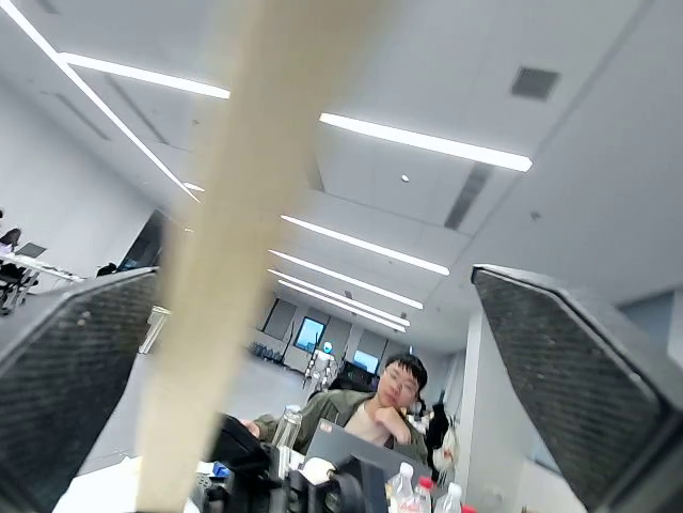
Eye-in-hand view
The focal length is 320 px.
What margin of depth does the surface at (x=178, y=276) have over the surface at (x=637, y=434) (centimetres)? Round it. Don't use digits.
=> Four centimetres.
From where this photo was taken, how far away is the blurred wood strip at (x=212, y=267) (centimetres)? Round it. Don't use digits.
=> Eight centimetres.
In three-dimensional space, how far apart are the blurred wood strip at (x=212, y=267) and the surface at (x=178, y=276) (centimetres)? Round it. Don't use digits.
=> One centimetre.
